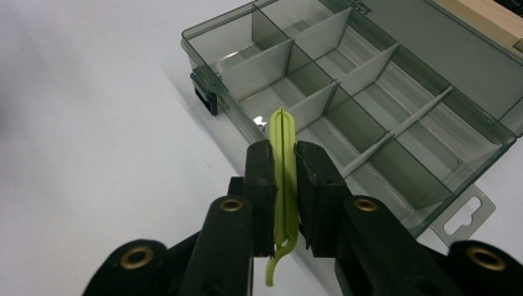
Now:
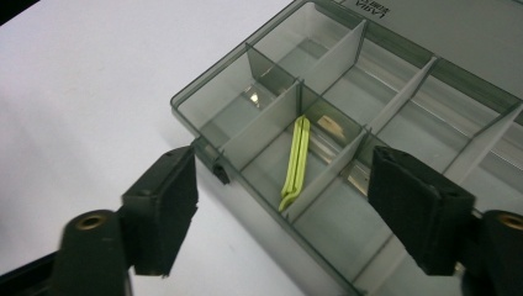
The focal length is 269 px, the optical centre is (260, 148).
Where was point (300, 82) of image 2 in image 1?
[291, 40]
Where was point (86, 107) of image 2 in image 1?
[96, 35]
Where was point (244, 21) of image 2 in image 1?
out of view
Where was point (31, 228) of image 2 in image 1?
[26, 123]
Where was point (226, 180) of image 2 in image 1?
[214, 112]
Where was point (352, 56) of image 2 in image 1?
[336, 38]
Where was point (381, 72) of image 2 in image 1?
[357, 58]
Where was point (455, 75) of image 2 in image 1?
[409, 62]
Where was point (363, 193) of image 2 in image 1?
[325, 142]
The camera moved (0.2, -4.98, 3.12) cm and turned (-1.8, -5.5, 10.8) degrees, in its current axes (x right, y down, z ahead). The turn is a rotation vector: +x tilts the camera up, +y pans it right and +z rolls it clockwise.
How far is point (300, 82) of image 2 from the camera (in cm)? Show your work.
Same point in image 1: (291, 40)
Lens distortion: small
Without the rotation = (291, 40) rotated by (1.8, 5.5, -10.8) degrees = (296, 22)
Disparity in y = 22 - 82 = -60 px
Pixels from centre = 22 - 148 = -126 px
Depth = (focal length * move down - pixels from centre * move ahead) / disparity = (269 * (-4.98) - (-126) * 3.12) / (-60) = (-1339.62 - (-393.12)) / (-60) = -946.5 / (-60) = 15.8 cm
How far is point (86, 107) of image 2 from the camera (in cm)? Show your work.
Same point in image 1: (96, 35)
Lens distortion: small
Without the rotation = (96, 35) rotated by (1.8, 5.5, -10.8) degrees = (110, 61)
Disparity in y = 61 - 107 = -46 px
Pixels from centre = 61 - 148 = -87 px
Depth = (focal length * move down - pixels from centre * move ahead) / disparity = (269 * (-4.98) - (-87) * 3.12) / (-46) = (-1339.62 - (-271.44)) / (-46) = -1068.18 / (-46) = 23.2 cm
